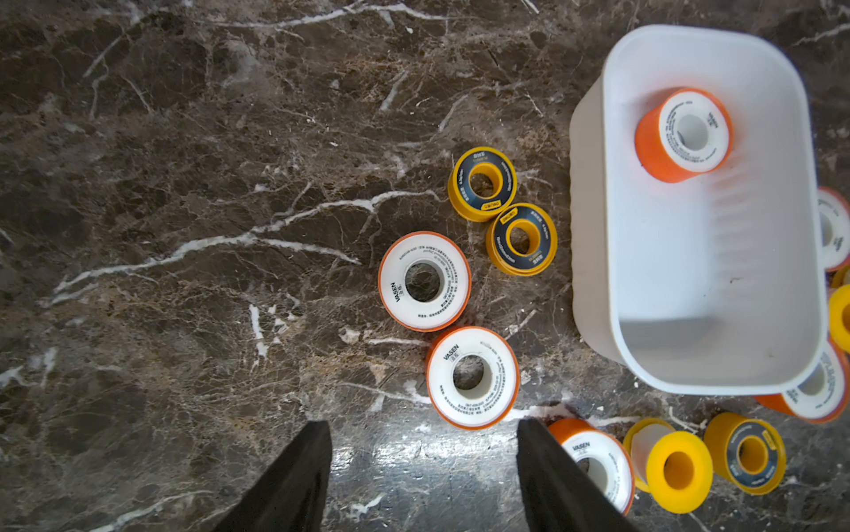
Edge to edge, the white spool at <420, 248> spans 70 mm.
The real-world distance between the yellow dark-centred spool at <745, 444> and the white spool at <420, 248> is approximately 320 mm.
